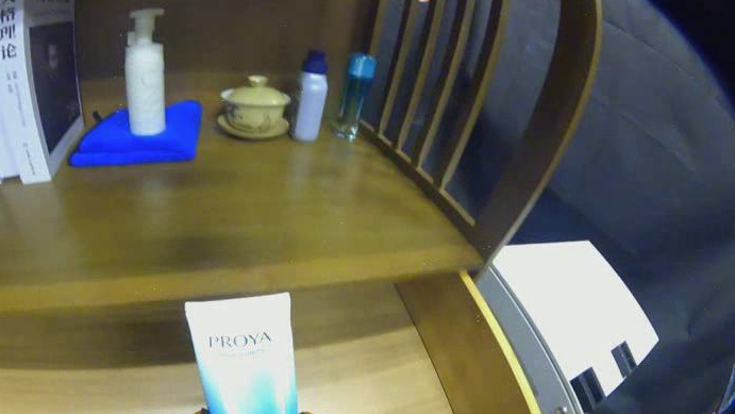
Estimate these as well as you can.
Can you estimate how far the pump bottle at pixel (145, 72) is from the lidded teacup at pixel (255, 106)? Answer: Approximately 5.2 inches.
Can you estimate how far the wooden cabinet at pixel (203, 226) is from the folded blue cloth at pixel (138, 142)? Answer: Approximately 6.1 inches.
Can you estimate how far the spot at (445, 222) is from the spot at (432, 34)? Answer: Approximately 9.8 inches.
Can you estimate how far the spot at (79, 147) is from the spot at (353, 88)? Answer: Approximately 13.6 inches.
